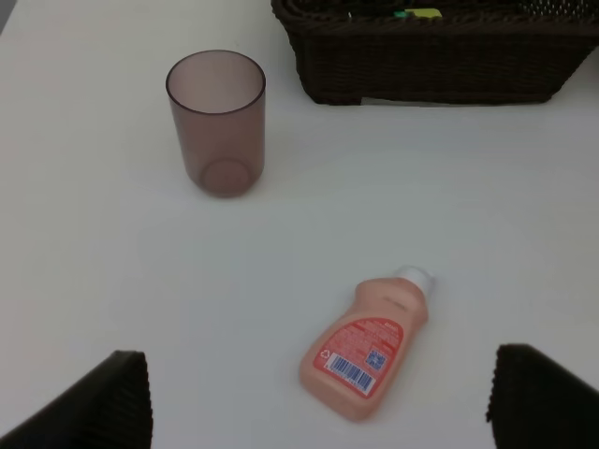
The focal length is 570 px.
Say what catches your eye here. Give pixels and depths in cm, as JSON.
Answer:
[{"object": "pink bottle", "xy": [368, 344], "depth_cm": 36.3}]

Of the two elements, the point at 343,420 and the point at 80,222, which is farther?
the point at 80,222

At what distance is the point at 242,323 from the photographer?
0.402 metres

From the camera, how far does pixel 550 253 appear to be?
449 mm

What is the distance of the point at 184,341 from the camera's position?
392mm

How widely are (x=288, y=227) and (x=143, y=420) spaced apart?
0.336 metres

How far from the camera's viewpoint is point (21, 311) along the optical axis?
1.307 ft

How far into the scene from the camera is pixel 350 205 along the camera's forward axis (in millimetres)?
468

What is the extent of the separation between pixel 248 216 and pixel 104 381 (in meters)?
0.355

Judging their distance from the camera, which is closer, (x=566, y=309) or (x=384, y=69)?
(x=566, y=309)

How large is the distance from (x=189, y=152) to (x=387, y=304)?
185 mm

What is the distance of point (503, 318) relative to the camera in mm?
414

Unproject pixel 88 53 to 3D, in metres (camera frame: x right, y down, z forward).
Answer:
(-0.209, -0.169, 0.555)

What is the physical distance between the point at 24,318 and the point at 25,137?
17.5 cm

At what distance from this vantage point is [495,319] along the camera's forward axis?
41.3 cm

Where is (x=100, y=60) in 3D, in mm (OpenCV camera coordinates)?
(-196, -161, 551)

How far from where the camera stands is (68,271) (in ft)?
1.373
